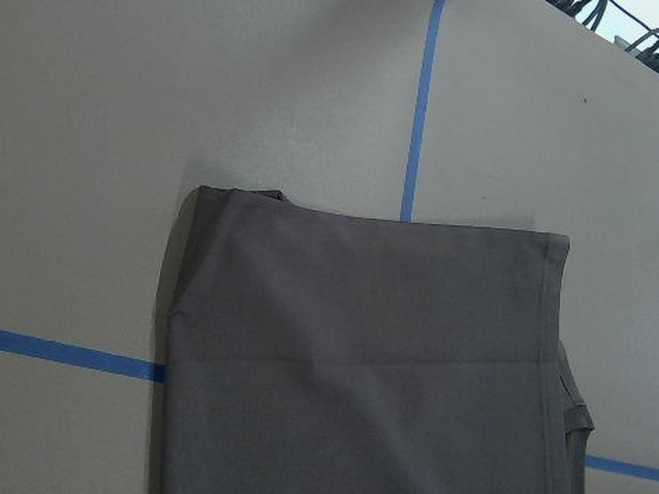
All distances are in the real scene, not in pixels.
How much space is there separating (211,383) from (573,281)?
0.345m

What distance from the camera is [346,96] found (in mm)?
473

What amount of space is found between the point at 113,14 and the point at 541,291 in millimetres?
392

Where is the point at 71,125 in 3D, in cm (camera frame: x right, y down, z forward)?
(-14.8, -7.0, 36.5)

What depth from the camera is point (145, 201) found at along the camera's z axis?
38.2 centimetres

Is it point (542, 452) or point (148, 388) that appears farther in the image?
point (542, 452)

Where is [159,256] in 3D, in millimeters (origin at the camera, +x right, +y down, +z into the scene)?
(-101, 6, 381)

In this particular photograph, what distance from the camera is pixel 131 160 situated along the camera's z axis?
38.0 cm

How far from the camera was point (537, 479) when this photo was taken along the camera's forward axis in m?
0.516

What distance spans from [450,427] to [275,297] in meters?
0.169

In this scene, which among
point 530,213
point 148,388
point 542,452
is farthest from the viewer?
point 530,213

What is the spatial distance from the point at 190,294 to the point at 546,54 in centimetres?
41.2

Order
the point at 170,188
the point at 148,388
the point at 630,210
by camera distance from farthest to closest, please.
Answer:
the point at 630,210 > the point at 170,188 > the point at 148,388

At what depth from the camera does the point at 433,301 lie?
0.488 m

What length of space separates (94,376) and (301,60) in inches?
9.99

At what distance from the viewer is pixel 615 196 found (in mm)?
627

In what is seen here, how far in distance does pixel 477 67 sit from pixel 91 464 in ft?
1.386

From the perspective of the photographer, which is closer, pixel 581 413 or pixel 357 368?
pixel 357 368

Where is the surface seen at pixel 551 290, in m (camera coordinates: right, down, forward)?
(0.186, 0.036, 0.557)

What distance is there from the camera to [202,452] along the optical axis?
377 mm

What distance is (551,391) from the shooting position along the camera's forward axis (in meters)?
0.533

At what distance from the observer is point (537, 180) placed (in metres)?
0.570

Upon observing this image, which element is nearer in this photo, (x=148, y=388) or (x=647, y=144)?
(x=148, y=388)
